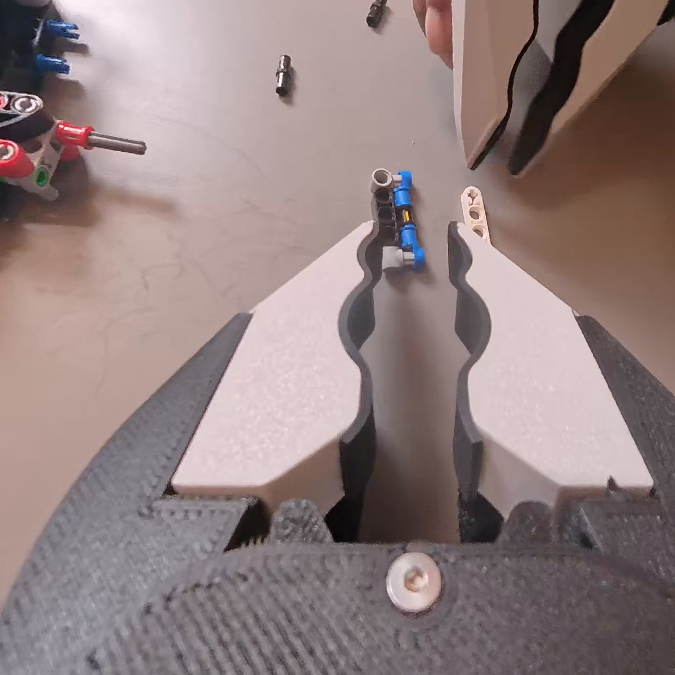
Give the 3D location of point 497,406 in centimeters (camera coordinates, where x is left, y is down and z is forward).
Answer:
(-2.7, 1.1, 7.4)

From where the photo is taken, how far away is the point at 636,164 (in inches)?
7.13

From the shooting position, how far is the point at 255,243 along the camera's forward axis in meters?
0.164

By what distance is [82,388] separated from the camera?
0.504ft

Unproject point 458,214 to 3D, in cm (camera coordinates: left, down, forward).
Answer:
(-4.9, -5.0, 17.1)

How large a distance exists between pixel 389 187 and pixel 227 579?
0.138 metres

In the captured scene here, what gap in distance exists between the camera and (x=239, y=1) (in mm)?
181

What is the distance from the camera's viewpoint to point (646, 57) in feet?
0.631

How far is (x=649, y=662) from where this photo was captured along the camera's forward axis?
45 millimetres

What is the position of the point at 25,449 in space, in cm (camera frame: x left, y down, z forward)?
(8.3, 2.8, 15.0)

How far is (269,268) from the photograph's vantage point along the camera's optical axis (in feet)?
0.535

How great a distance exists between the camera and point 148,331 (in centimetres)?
15.7

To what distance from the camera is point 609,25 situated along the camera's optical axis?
0.373ft
